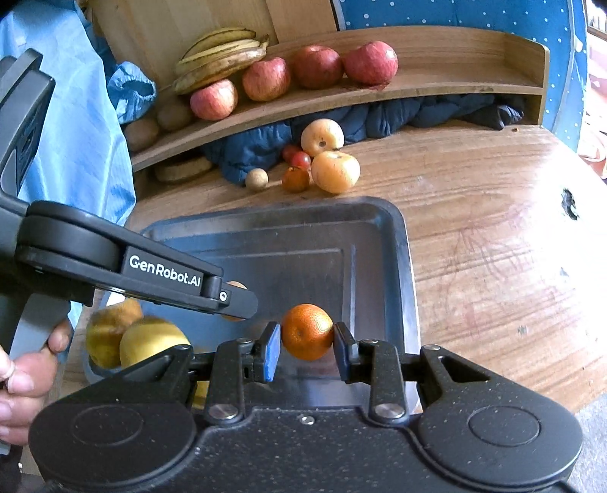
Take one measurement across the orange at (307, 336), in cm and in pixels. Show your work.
Actual span ≈ 3.0 cm
Edges: (307, 303), (307, 361)
Span in the image = 361 - 303 = 58 px
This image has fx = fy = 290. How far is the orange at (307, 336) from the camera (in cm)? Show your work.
Depth = focal length · actual span / span in the image = 290 · 3.0 / 58 = 15.0 cm
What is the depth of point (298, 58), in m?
0.30
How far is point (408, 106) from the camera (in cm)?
30.9
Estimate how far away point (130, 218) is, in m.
0.37
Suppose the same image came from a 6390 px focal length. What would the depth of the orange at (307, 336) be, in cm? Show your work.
Depth = focal length · actual span / span in the image = 6390 · 3.0 / 58 = 330.5 cm
